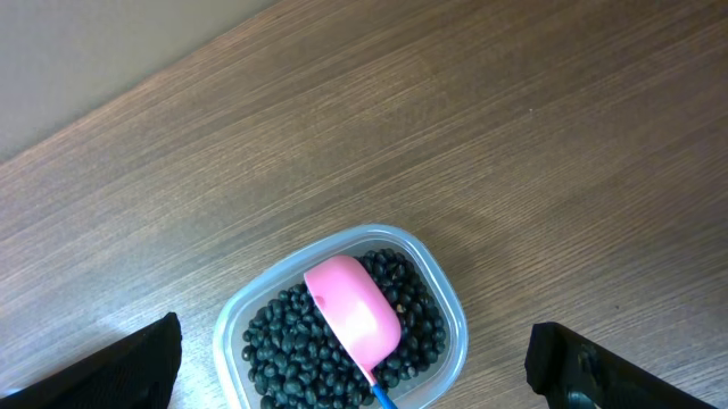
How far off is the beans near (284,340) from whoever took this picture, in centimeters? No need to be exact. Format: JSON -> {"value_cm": 25}
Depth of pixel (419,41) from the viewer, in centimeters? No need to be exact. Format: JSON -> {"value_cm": 36}
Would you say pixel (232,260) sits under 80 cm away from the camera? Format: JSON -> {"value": true}
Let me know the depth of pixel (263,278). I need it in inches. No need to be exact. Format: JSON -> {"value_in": 10}
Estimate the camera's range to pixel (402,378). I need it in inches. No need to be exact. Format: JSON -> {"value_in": 9}
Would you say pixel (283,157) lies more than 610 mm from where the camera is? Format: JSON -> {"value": false}
